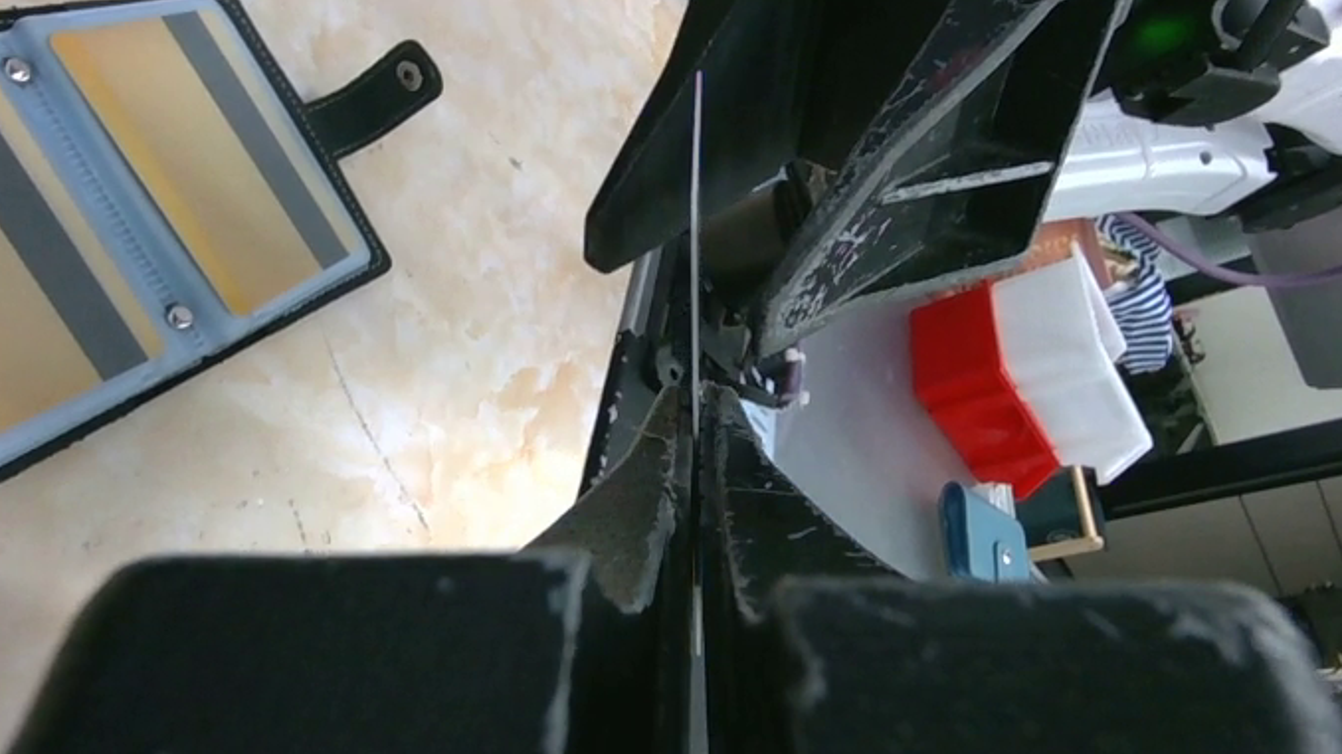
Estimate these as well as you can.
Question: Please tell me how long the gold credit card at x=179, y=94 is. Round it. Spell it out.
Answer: three inches

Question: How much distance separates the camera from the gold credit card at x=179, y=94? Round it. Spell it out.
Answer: ten inches

